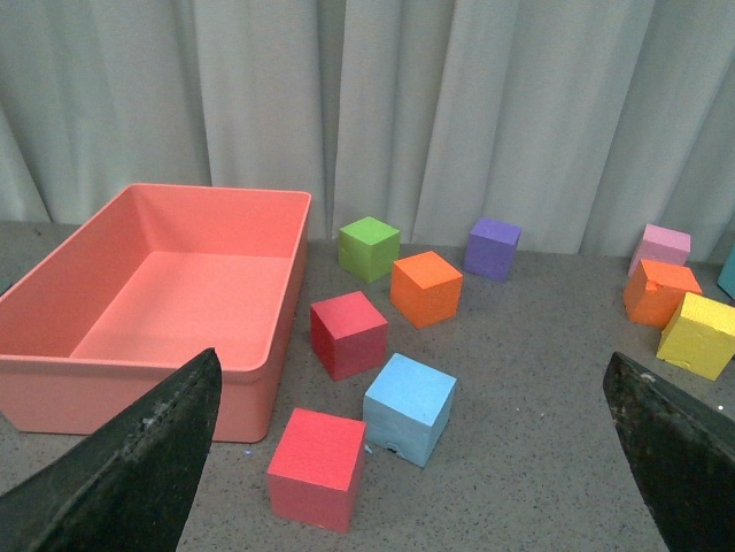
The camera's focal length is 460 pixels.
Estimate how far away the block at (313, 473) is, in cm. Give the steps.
Real size: about 8.1 cm
Edge pixels: (302, 522), (328, 414)
Apparent size = sqrt((328 - 302)^2 + (522 - 414)^2) = 111 px
Depth = focal length * real size / apparent size = 460 * 8.1 / 111 = 33.6 cm
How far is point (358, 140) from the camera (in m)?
0.632
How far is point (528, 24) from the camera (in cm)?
56.2
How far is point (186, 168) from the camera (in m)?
0.681
